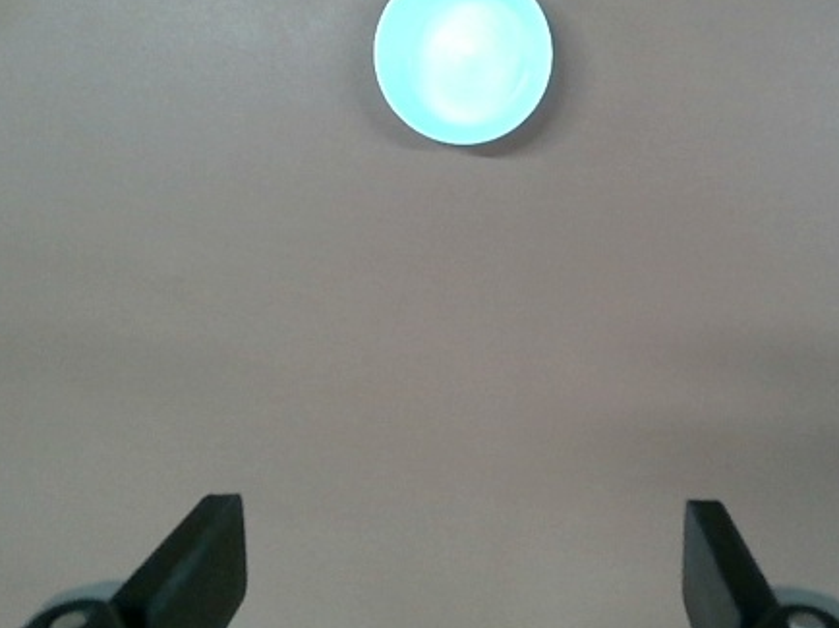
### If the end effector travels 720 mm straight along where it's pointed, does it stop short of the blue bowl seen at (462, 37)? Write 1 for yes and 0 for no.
0

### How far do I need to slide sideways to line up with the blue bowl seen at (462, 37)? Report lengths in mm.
27 left

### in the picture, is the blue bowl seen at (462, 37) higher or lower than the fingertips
higher

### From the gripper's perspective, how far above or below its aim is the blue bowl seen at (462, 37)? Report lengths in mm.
163 up

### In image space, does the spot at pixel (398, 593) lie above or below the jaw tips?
below

